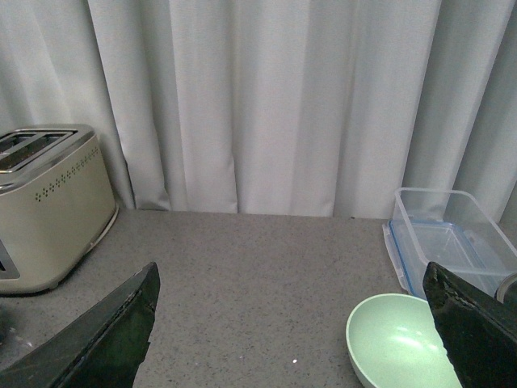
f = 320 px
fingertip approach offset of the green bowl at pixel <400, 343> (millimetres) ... 174
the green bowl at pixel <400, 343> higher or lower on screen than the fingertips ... lower
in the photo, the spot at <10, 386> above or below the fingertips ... below
